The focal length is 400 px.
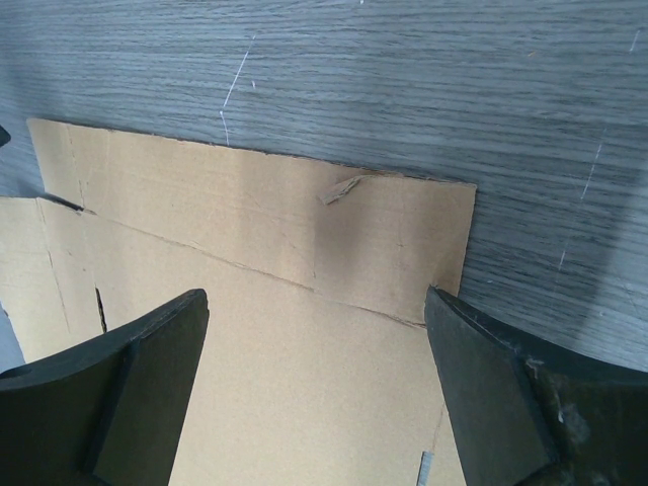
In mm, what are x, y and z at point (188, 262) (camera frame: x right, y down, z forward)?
(-75, 9, 230)

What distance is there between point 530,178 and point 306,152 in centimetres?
8.5

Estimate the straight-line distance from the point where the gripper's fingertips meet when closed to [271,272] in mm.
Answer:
51

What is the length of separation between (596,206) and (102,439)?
141 millimetres

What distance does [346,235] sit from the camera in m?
0.166

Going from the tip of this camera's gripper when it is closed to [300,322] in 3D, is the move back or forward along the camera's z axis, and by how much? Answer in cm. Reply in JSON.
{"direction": "forward", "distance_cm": 4.6}

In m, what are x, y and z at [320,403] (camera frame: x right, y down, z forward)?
(0.001, 0.080, 0.204)

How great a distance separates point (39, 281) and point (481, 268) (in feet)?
1.233

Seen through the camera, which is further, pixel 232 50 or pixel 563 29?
pixel 232 50

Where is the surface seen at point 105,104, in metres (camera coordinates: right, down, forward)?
(-0.124, -0.083, 0.230)

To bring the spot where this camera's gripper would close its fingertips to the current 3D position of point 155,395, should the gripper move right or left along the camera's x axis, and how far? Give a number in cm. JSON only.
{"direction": "left", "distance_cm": 4.0}

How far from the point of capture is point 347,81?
147 mm

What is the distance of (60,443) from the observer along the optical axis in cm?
6.7

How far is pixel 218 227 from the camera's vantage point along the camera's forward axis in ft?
0.680

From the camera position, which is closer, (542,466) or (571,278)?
(542,466)

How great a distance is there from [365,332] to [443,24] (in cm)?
12.1

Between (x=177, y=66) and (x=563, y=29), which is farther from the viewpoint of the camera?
(x=177, y=66)

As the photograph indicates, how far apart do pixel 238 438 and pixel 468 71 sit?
9.52 inches

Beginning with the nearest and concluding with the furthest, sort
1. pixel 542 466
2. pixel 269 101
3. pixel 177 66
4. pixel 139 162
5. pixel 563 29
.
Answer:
pixel 542 466
pixel 563 29
pixel 269 101
pixel 177 66
pixel 139 162

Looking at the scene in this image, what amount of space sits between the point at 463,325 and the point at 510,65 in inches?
3.09

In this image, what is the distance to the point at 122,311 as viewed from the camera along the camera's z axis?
29.0 cm

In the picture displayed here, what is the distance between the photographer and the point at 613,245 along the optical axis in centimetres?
11.7

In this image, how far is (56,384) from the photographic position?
0.066 m

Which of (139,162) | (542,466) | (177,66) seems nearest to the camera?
(542,466)

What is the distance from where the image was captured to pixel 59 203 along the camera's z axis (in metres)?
0.296

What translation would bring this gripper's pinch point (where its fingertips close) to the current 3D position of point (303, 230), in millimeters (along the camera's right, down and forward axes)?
(-5, -26, 28)

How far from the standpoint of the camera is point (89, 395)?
75 mm
